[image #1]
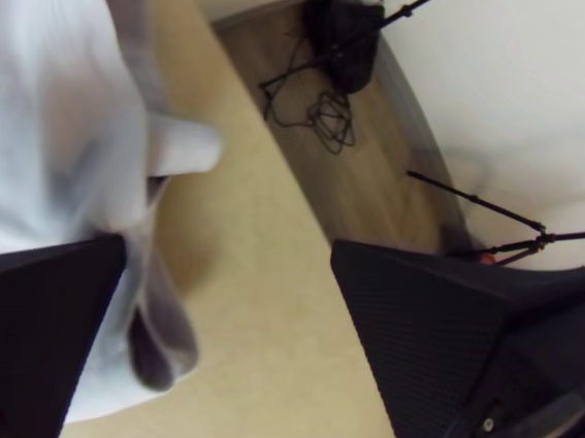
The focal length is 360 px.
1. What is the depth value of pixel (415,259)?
8.0 cm
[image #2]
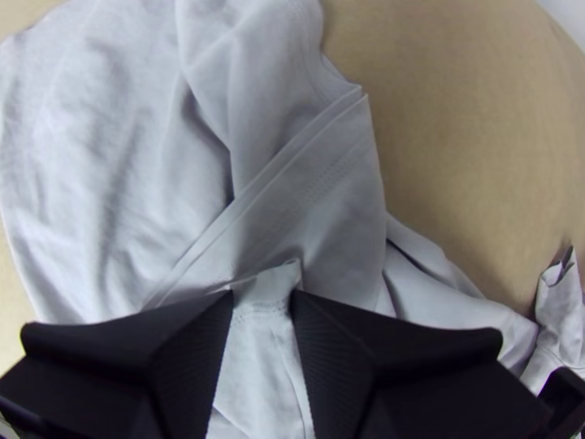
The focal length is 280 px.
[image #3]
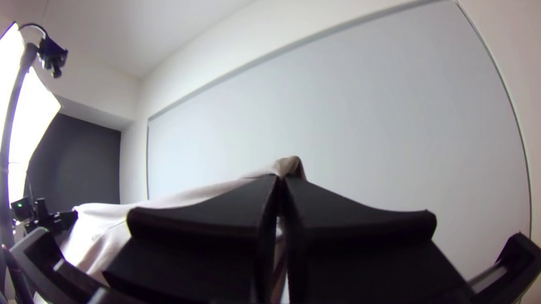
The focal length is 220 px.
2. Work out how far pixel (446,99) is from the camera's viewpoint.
50.0 cm
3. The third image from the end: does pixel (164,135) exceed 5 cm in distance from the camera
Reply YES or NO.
YES
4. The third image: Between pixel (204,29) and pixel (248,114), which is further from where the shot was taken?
pixel (204,29)
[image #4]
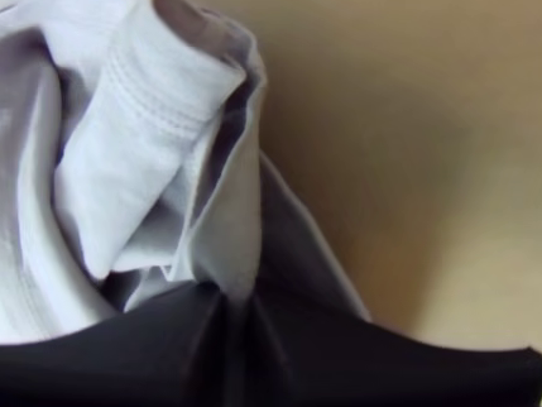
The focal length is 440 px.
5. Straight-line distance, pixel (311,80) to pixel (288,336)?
8.5 cm
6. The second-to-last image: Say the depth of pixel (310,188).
7.8 cm
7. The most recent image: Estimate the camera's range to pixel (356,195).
11.6 cm
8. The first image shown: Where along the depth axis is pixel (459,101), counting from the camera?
138.1 cm
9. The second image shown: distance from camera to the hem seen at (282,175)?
11.3 cm
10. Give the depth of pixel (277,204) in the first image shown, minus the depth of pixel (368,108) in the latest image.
7.4 cm
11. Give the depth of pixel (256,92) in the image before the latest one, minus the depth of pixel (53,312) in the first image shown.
81.0 cm
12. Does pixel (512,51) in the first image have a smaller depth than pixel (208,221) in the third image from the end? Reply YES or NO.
NO
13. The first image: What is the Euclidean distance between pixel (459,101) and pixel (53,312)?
162.4 cm
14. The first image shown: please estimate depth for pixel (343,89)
135.6 cm
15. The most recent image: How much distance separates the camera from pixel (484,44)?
9.6 cm
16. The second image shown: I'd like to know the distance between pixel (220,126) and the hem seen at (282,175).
3.5 cm
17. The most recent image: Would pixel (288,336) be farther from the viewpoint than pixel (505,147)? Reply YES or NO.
NO
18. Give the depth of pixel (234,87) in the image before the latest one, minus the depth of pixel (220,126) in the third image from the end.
82.8 cm
